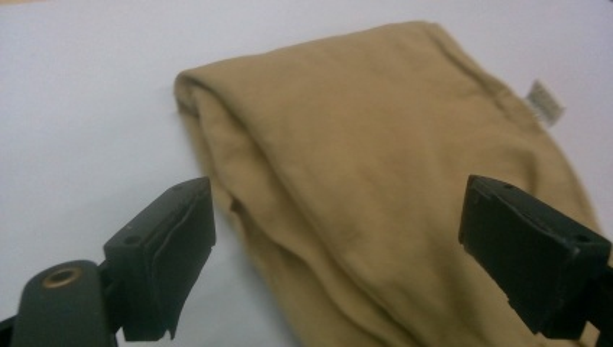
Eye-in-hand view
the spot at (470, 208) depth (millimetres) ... 89
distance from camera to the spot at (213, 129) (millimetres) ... 147
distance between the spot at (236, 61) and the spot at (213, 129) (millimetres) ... 40
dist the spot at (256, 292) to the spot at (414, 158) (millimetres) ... 93
